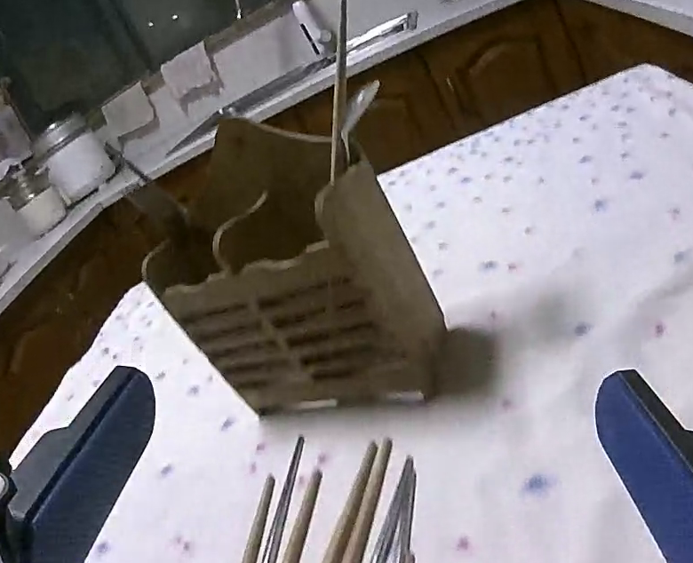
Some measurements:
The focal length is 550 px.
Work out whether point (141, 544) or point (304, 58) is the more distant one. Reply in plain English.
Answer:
It would be point (304, 58).
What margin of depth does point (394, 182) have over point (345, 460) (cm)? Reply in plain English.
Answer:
Point (394, 182) is farther by 31.1 cm.
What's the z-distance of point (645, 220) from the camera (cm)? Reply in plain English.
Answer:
Estimated at 33.2 cm.
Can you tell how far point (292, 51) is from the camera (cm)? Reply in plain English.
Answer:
I'd say 178.1 cm.
